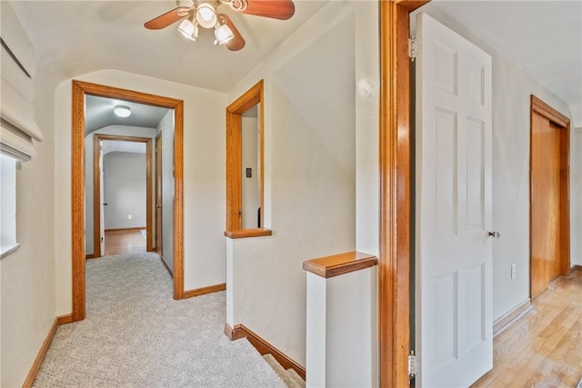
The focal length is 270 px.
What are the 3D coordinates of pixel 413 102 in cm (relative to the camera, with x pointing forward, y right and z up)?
(136, 62, 47)

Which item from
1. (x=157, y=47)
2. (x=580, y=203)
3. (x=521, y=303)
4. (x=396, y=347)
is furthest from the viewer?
(x=580, y=203)

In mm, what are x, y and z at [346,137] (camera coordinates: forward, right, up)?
(2119, 438, 453)

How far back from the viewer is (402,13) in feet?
4.06

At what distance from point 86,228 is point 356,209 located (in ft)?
15.7

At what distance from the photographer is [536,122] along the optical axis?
284 centimetres

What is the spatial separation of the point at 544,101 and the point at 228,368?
408 cm

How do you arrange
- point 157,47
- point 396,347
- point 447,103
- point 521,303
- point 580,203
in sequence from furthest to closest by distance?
point 580,203
point 521,303
point 157,47
point 447,103
point 396,347

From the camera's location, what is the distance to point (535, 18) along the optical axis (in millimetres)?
1812

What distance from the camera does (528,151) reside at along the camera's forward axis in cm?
265

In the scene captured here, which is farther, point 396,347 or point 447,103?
point 447,103

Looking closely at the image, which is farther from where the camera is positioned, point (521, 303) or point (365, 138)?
point (521, 303)

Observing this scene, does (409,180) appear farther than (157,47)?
No

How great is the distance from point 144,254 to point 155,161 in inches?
64.2

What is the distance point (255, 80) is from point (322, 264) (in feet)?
6.22

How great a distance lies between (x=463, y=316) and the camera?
5.03 ft

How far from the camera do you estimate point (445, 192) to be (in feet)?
4.71

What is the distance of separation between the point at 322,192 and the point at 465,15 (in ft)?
5.28

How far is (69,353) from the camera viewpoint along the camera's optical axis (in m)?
1.81

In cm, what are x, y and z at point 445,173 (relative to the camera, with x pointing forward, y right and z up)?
(144, 83, 11)

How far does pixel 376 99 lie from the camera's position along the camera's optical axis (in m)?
1.25

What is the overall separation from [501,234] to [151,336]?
2.98m

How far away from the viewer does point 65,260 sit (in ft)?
7.43
